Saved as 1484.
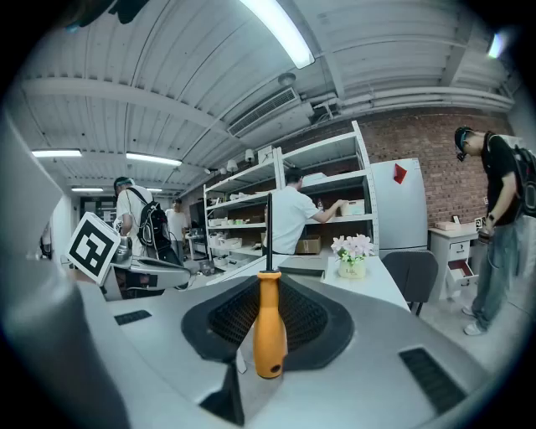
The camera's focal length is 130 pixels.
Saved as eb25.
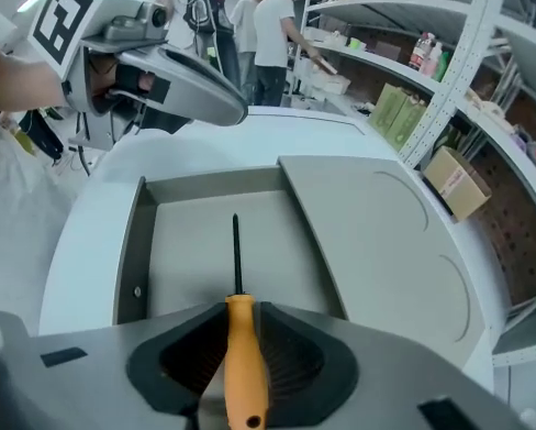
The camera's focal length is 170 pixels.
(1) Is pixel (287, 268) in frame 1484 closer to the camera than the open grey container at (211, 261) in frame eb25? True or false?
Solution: False
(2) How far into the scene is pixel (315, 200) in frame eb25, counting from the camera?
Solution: About 0.4 feet
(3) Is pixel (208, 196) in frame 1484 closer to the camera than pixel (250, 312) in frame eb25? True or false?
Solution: False
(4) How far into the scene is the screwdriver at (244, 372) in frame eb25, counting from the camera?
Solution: About 0.3 feet
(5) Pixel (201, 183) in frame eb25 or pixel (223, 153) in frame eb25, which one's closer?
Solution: Pixel (201, 183) in frame eb25
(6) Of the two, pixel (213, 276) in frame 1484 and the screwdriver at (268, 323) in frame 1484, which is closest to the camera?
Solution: The screwdriver at (268, 323) in frame 1484
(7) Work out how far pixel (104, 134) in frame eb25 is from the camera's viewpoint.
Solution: About 0.3 feet
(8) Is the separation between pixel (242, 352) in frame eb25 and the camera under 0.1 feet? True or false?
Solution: False
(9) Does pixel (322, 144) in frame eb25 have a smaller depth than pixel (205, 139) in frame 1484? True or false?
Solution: True
